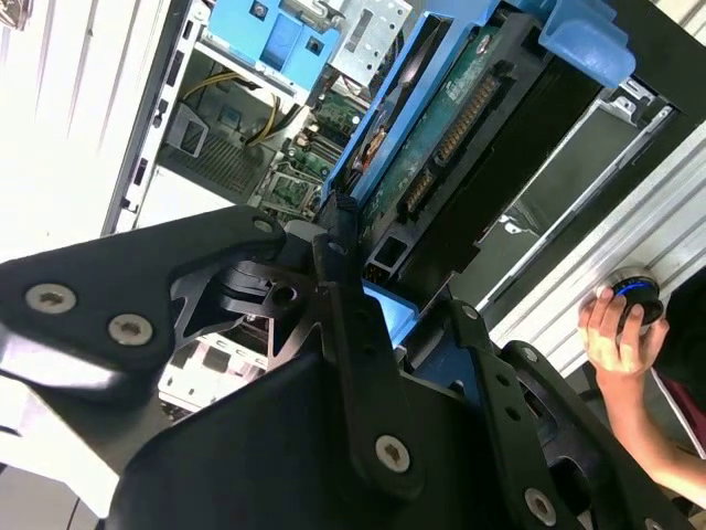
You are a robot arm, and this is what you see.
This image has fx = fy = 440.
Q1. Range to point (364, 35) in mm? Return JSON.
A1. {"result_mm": 301}

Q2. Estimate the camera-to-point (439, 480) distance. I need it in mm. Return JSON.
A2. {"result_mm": 71}

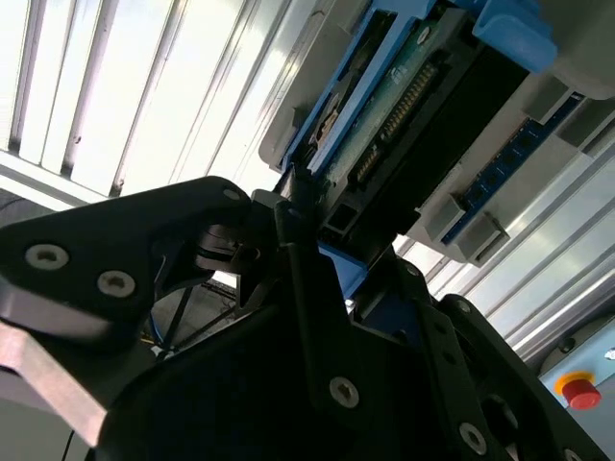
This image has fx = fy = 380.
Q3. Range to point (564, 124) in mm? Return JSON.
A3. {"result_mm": 266}

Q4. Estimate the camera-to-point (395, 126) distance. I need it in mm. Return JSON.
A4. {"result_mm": 108}

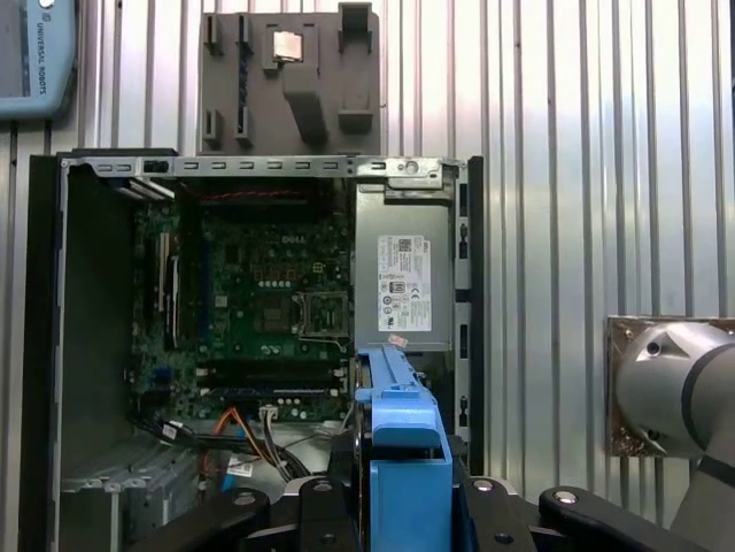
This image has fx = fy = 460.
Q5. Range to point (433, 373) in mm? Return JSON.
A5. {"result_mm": 377}

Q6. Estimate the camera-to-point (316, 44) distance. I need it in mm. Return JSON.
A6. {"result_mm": 524}

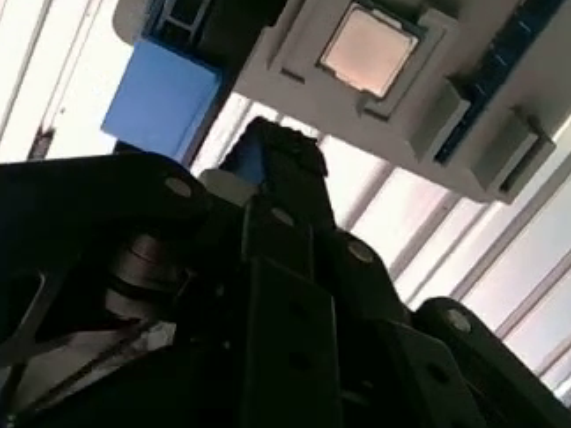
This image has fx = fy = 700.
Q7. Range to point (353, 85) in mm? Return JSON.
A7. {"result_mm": 314}

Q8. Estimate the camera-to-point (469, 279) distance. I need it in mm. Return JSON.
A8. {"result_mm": 398}

